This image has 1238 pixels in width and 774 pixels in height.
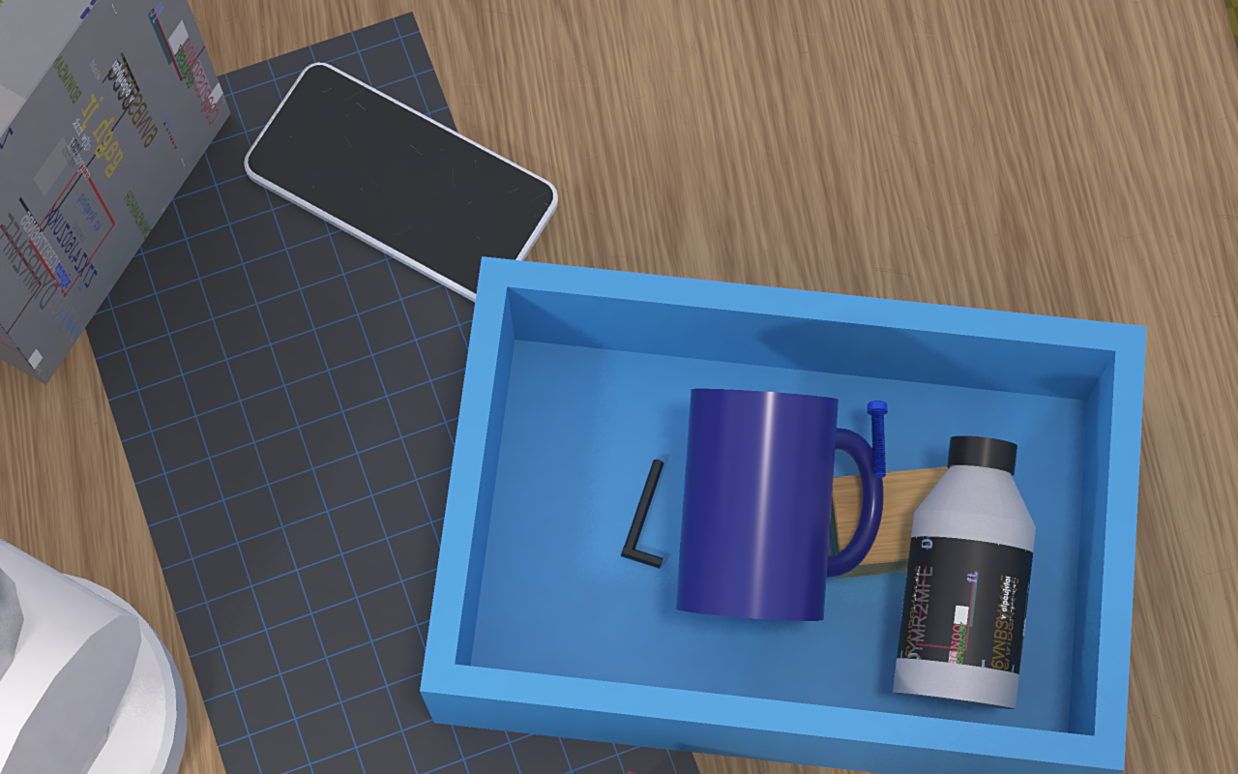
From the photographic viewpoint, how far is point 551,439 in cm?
114.8

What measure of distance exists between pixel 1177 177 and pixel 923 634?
0.944 ft

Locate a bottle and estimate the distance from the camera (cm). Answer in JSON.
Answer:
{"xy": [967, 581], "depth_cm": 105.0}

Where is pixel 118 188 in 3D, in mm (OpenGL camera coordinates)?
(-231, 92, -1124)

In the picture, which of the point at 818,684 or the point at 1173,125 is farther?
the point at 1173,125

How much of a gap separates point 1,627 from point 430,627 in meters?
0.213

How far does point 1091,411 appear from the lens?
1136mm

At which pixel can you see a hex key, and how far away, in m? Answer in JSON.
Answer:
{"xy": [640, 520], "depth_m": 1.131}

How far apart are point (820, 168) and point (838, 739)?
303 mm

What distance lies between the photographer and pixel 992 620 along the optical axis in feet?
3.441

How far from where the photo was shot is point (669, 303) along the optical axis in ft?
3.585

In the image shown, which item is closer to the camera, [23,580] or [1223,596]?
[23,580]

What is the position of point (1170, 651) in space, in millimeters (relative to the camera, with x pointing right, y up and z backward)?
(254, -122, -1118)

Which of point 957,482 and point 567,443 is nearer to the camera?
point 957,482

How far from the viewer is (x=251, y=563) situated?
1134 mm

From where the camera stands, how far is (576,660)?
1.115 metres

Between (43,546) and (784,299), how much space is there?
1.198 feet

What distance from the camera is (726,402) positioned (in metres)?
1.045

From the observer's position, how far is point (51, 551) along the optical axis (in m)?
1.137
